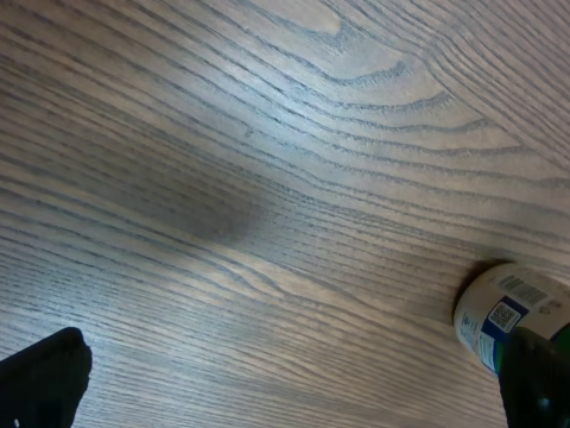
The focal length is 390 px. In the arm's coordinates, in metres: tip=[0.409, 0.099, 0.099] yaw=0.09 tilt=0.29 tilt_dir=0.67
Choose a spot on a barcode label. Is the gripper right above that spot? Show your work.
Barcode label: at (514, 285)
Going straight down, the gripper lands at: (224, 221)
Offset right in the picture: about 0.162 m
Offset up in the picture: about -0.043 m
Picture right, in the arm's axes = (cos(yaw), sin(yaw)) = (cos(0.09), sin(0.09)) = (0.996, 0.090)
Picture up, in the arm's axes = (-sin(yaw), cos(yaw)) = (-0.090, 0.996)
Move = offset right * picture right + offset up * picture up = 0.162 * (0.996, 0.090) + (-0.043) * (-0.090, 0.996) = (0.165, -0.028) m
Target = tip + move = (0.409, 0.099) + (0.165, -0.028) = (0.574, 0.071) m
Length of the move = sqrt(0.165^2 + (-0.028)^2) = 0.167 m
Lined up (within 0.02 m)? 0.167 >= 0.02, so no
